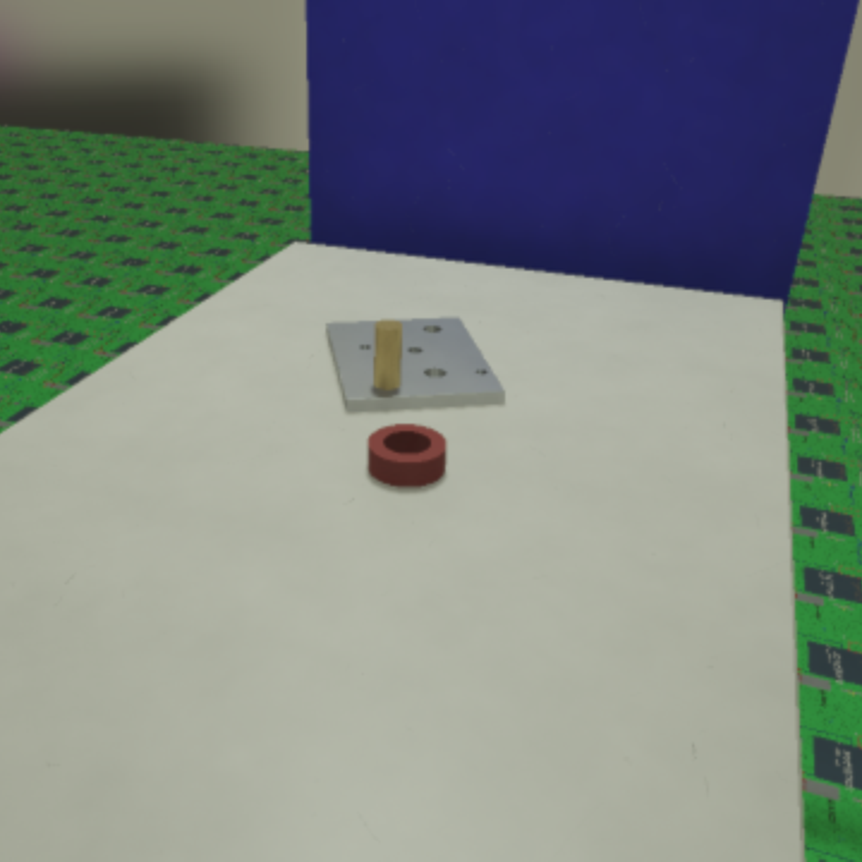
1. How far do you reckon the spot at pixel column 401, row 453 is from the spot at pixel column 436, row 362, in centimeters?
16.7
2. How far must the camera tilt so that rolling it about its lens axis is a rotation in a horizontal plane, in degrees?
62
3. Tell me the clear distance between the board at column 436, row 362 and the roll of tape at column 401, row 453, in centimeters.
5.8
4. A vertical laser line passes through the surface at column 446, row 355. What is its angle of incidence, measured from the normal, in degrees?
0
